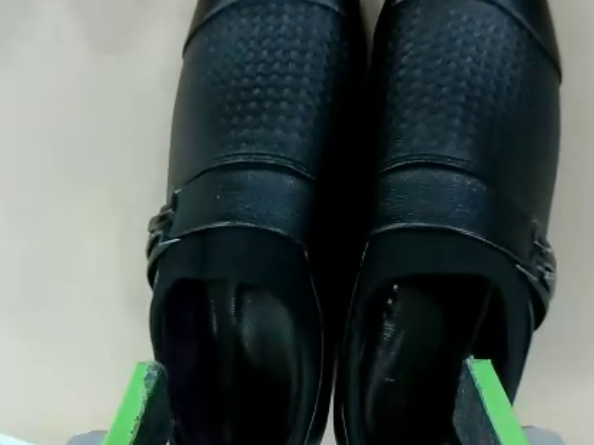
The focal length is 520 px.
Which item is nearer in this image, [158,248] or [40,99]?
[158,248]

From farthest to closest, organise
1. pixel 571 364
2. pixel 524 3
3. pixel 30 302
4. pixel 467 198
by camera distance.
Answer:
pixel 30 302, pixel 571 364, pixel 524 3, pixel 467 198

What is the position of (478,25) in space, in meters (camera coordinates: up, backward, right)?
(0.075, -0.178, 0.069)

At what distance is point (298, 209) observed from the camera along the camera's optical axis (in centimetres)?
16.4

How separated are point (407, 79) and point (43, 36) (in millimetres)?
211

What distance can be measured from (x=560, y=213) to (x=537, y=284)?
0.089 metres

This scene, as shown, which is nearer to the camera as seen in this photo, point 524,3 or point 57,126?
point 524,3

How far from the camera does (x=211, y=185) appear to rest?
16.9 centimetres

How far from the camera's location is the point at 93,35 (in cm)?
25.6

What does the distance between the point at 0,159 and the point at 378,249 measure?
0.802 feet

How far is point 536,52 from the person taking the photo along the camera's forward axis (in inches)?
7.25

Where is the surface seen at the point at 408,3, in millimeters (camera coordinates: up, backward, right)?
(86, -187, 43)

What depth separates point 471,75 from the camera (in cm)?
17.2

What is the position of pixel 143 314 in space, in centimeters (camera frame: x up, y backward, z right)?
(-5.1, -28.0, -8.6)

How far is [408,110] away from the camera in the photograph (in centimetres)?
17.4

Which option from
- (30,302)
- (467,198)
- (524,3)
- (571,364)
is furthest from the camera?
(30,302)

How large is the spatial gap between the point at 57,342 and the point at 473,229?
0.259 m

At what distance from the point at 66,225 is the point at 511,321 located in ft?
0.782

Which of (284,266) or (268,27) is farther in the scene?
(268,27)

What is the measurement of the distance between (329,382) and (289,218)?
2.46 inches

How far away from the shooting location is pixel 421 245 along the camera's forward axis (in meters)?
0.151

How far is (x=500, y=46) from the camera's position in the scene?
17.8 cm

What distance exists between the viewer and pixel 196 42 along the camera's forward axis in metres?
0.207
